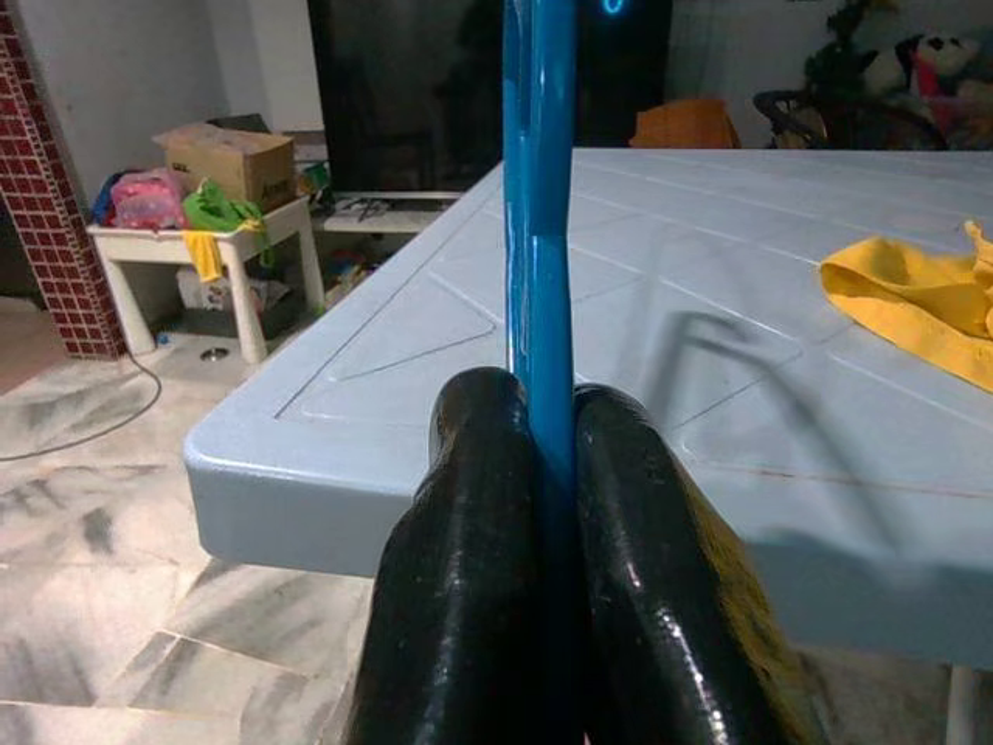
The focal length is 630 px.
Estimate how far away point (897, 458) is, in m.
0.21
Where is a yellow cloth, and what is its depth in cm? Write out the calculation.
Position in the image: (202, 244)
Edge pixels: (197, 232), (215, 280)
Apparent size = sqrt((215 - 197)^2 + (280 - 232)^2) = 51 px
Actual size ≈ 13.8 cm
Distance = focal length * actual size / apparent size = 630 * 13.8 / 51 = 170.5 cm
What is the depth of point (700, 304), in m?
0.34
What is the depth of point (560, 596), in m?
0.07
